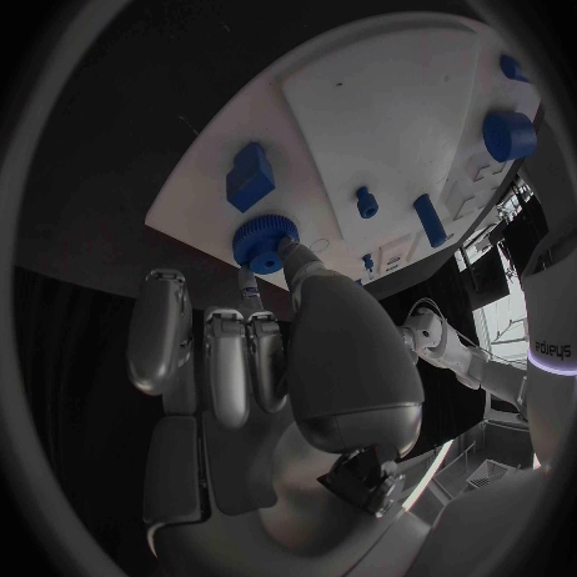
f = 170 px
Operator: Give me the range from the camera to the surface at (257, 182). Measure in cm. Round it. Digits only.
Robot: 7
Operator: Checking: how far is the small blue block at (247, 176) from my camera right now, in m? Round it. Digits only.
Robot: 0.07
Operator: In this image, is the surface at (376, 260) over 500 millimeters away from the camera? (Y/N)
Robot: N
